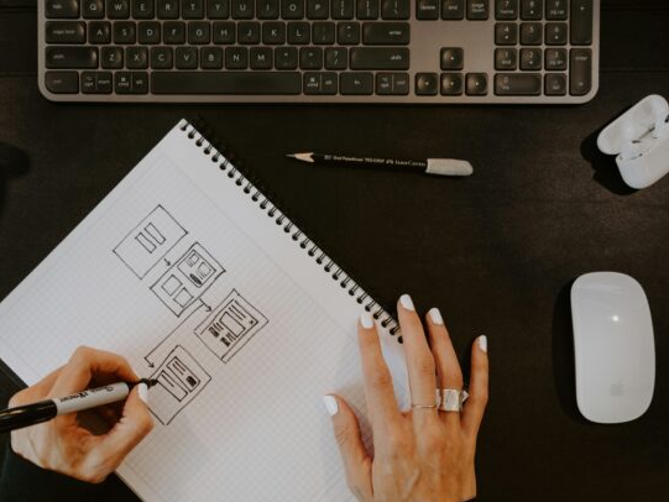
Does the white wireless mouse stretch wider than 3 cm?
Yes
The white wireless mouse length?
11.0 cm
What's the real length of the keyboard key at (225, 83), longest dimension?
11.3 cm
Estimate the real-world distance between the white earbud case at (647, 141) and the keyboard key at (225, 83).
31.4 cm
